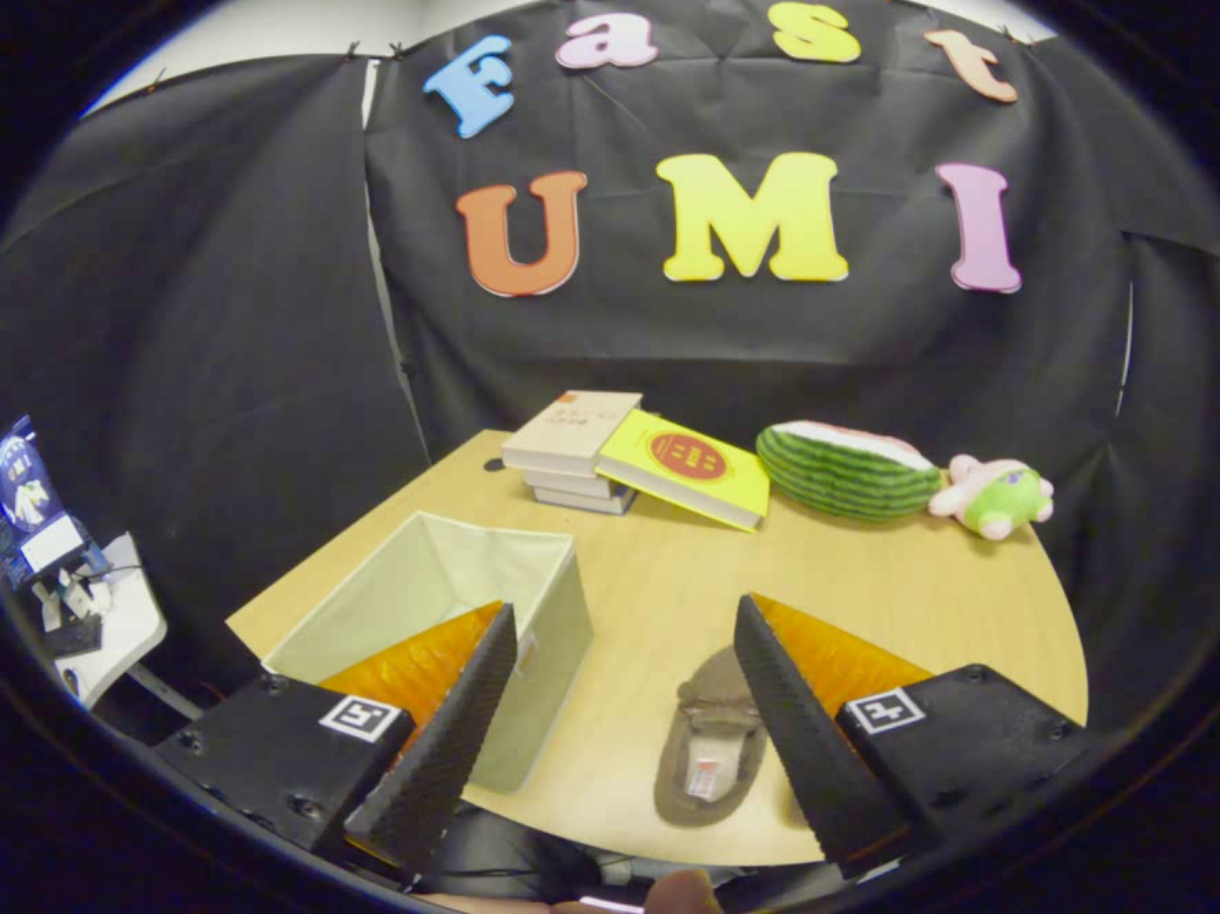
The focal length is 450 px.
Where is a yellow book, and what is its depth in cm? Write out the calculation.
Pixel: (689, 465)
Opposite edges: (610, 438), (768, 500)
Apparent span = √((768 - 610)² + (500 - 438)²) = 170 px
True span ≈ 27.1 cm
Depth = focal length × true span / apparent span = 450 × 27.1 / 170 = 71.7 cm
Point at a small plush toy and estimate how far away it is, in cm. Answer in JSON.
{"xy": [998, 494], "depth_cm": 47.3}
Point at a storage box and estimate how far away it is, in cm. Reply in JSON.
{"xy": [442, 596], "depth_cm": 48.2}
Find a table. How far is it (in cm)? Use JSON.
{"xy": [689, 585], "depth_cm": 54.2}
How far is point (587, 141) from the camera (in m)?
0.767
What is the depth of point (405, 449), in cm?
120.5
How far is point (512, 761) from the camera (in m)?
0.271
